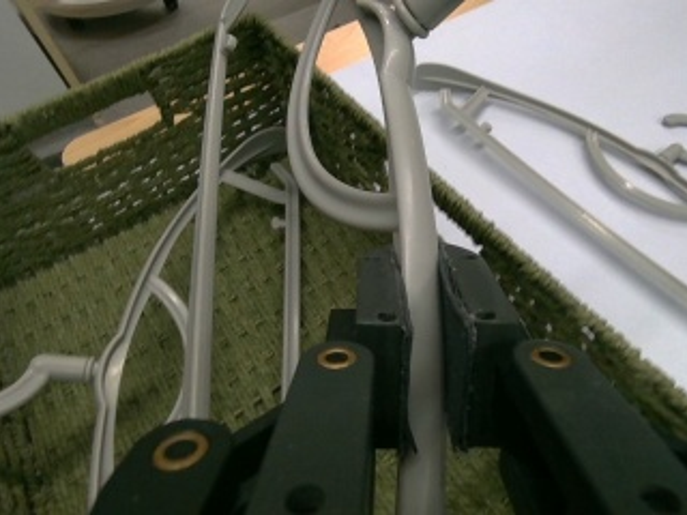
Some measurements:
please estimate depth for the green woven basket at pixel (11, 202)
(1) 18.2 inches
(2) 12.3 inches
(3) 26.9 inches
(2) 12.3 inches

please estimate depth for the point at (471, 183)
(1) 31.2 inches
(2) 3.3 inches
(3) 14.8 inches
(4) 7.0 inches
(3) 14.8 inches

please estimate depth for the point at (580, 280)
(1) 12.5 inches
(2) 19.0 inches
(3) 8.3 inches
(1) 12.5 inches

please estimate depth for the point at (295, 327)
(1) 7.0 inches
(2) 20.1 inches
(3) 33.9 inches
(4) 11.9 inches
(4) 11.9 inches

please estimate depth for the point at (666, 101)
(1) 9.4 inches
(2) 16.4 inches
(2) 16.4 inches

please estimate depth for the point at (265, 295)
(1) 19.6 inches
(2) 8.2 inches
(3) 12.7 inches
(3) 12.7 inches

